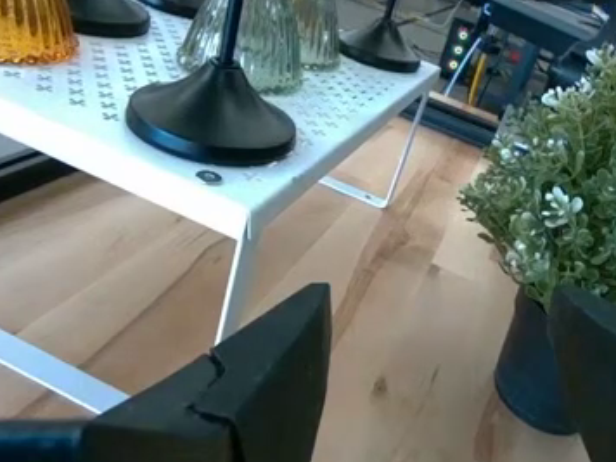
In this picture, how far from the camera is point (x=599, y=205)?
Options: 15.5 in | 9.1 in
9.1 in
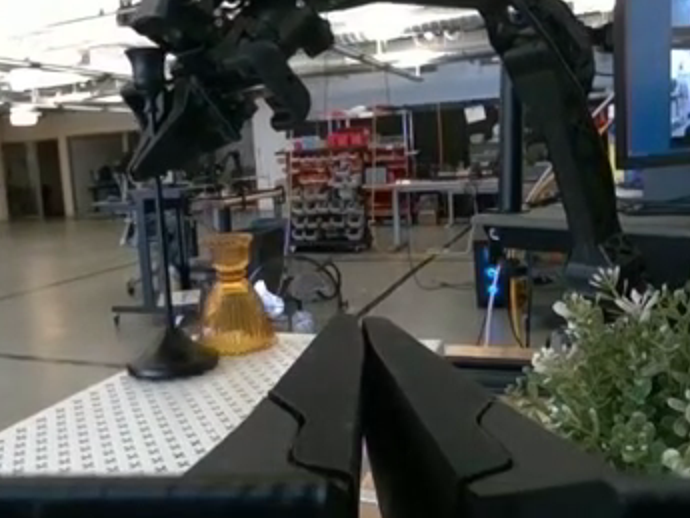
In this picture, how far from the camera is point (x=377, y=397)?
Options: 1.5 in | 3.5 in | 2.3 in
3.5 in
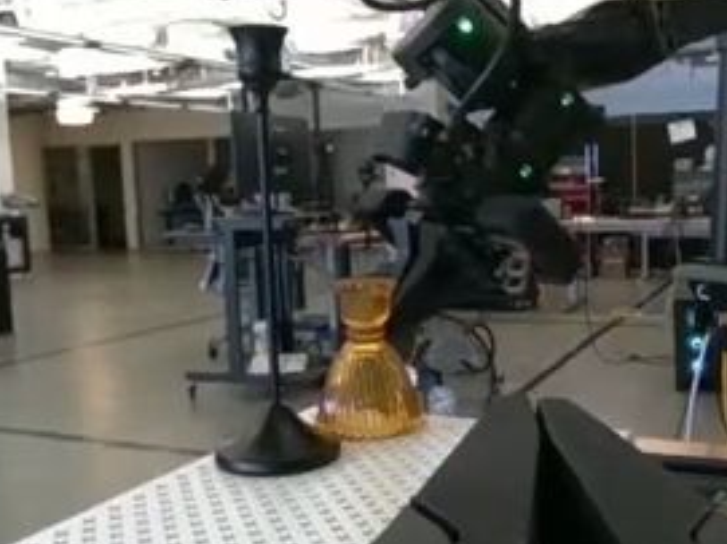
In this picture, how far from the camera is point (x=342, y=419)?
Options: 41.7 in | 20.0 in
20.0 in
